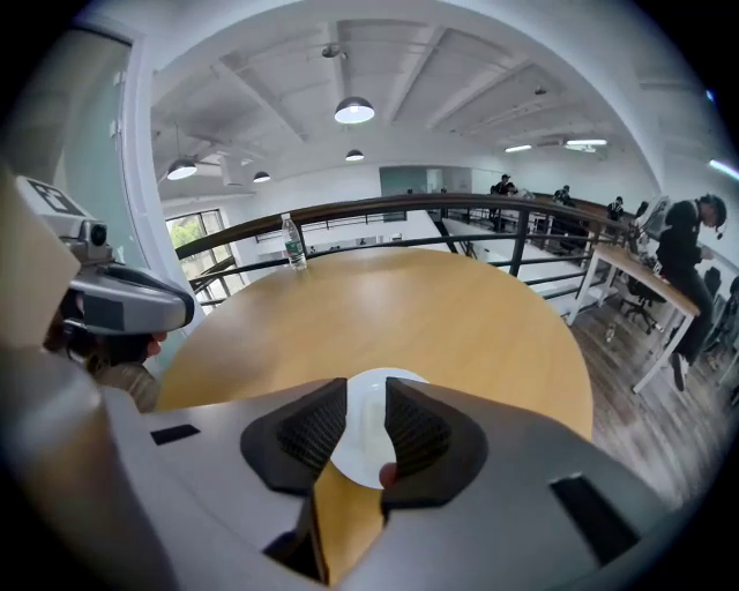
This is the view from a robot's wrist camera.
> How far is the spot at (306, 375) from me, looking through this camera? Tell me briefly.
The spot at (306, 375) has a depth from the camera of 257mm.
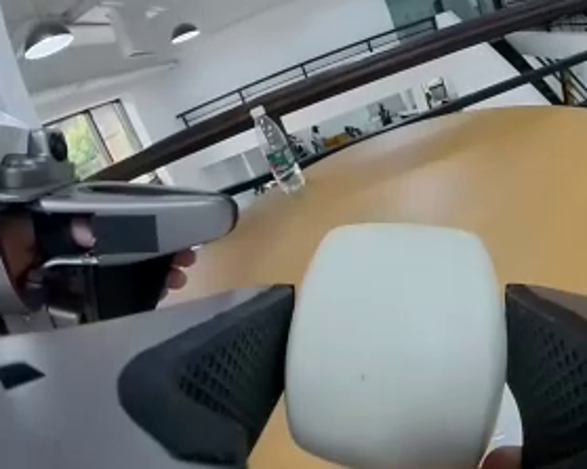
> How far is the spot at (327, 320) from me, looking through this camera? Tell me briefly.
The spot at (327, 320) has a depth from the camera of 83mm.
